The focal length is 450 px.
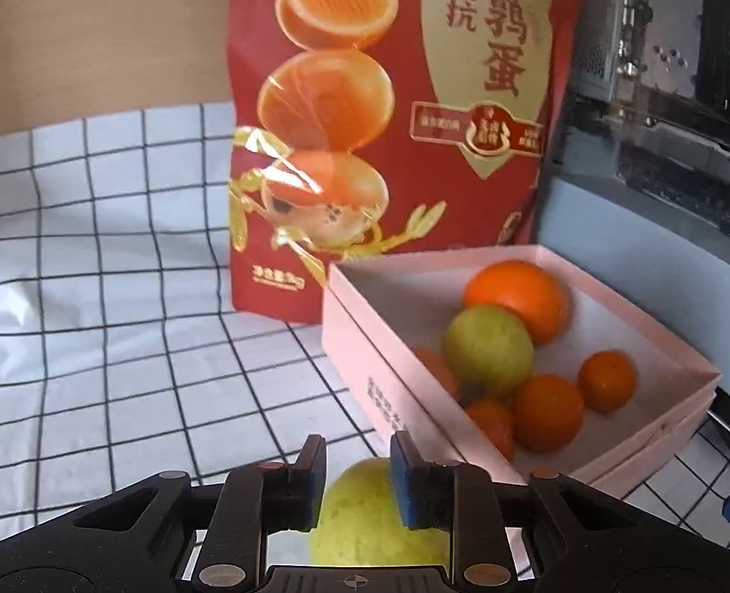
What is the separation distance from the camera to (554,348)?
13.55 inches

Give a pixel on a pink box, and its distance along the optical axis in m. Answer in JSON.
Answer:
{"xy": [389, 372], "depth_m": 0.225}

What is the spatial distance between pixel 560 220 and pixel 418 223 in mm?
160

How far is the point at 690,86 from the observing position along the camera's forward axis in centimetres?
24.2

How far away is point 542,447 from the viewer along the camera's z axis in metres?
0.24

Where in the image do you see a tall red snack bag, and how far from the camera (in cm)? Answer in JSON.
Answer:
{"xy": [401, 121], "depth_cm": 28.2}

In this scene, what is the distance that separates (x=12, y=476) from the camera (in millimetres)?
178

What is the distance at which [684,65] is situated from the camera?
240 millimetres

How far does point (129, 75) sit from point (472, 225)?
0.29 m

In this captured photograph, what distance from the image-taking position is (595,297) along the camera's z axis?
321 mm

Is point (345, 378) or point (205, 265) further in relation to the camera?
point (205, 265)

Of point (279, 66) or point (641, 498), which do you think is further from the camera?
point (279, 66)

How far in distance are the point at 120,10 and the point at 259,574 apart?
1.199ft

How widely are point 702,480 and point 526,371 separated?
16.0 centimetres

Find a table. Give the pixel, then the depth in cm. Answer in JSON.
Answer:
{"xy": [51, 360], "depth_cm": 25.5}

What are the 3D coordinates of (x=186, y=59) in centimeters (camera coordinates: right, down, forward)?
(-13.6, -18.7, 29.5)

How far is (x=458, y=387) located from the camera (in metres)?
0.25

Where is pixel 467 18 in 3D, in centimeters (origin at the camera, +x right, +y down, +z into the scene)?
(7.0, -19.2, 26.1)

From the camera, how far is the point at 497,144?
1.005ft

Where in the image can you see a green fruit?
[370,522]

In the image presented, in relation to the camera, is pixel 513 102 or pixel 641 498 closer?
pixel 641 498
